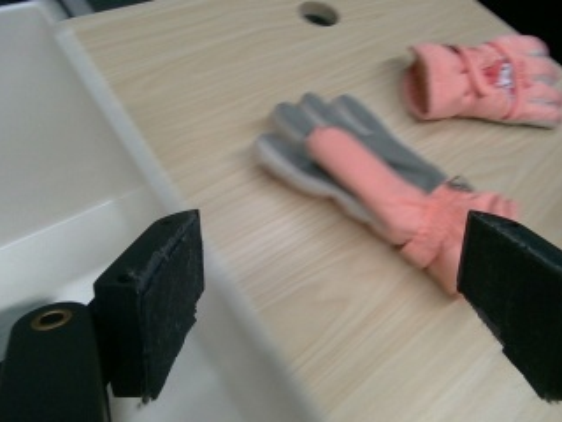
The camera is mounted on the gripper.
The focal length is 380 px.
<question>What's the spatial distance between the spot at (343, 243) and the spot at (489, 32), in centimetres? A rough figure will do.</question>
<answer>40 centimetres</answer>
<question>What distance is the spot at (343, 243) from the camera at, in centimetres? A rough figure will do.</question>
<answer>30 centimetres</answer>
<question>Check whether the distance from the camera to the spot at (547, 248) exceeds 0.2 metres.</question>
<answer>no</answer>
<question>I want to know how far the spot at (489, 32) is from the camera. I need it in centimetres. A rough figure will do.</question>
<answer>49 centimetres</answer>
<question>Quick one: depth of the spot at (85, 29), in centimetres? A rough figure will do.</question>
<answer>37 centimetres</answer>
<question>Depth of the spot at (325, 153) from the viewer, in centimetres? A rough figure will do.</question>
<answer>27 centimetres</answer>
